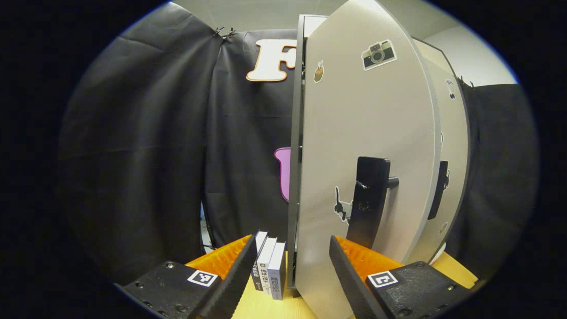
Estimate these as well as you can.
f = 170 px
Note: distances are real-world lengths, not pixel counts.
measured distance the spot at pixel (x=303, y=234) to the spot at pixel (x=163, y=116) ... 57.3 cm
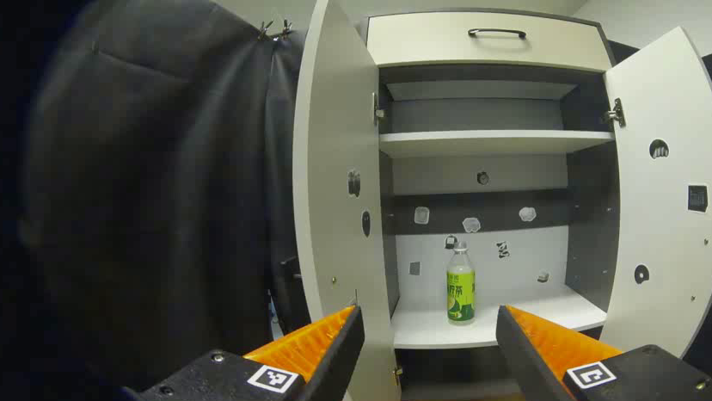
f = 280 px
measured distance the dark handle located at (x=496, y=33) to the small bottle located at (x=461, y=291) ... 60.3 cm
